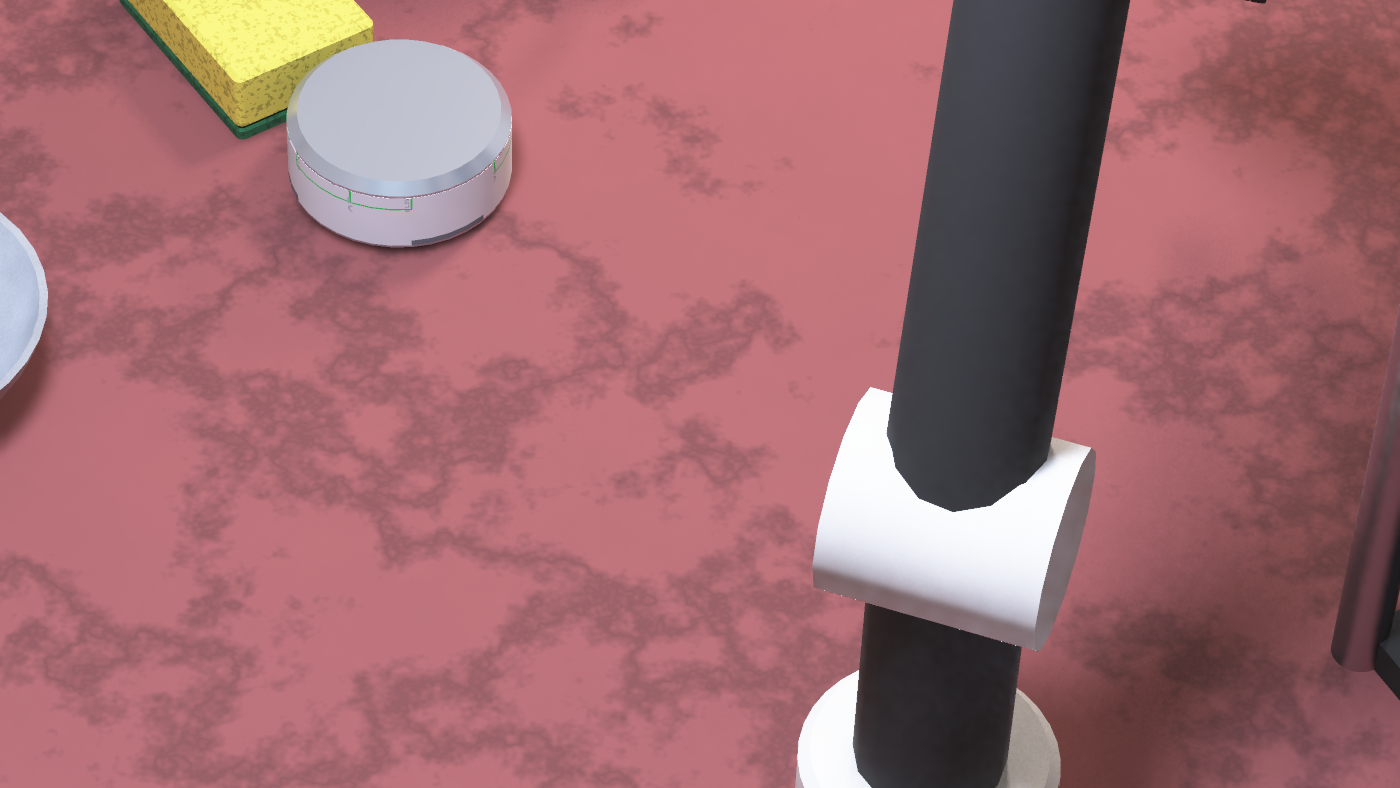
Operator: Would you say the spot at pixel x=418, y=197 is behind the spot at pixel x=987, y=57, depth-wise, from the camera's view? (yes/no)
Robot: yes
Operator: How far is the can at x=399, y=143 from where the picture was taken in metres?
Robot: 1.8 m
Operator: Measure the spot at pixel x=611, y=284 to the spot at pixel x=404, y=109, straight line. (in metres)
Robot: 0.1 m
